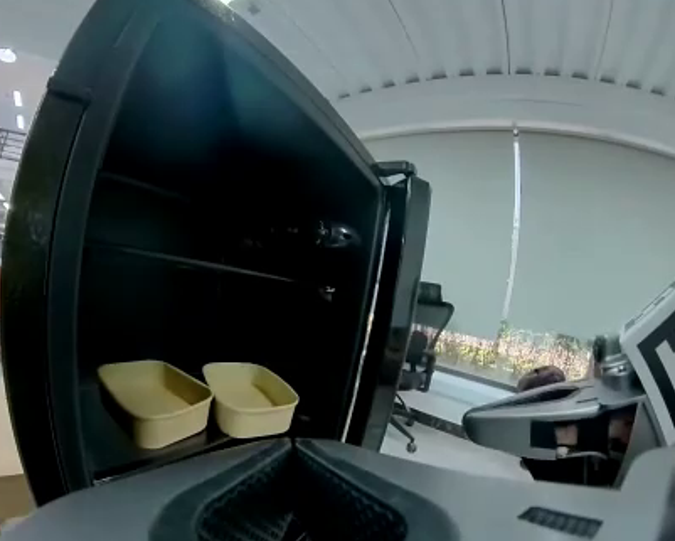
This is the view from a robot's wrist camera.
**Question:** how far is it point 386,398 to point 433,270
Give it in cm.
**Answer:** 185.6

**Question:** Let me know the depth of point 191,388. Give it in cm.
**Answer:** 27.2

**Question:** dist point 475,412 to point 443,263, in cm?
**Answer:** 199.1

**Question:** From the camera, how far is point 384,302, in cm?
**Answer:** 32.0

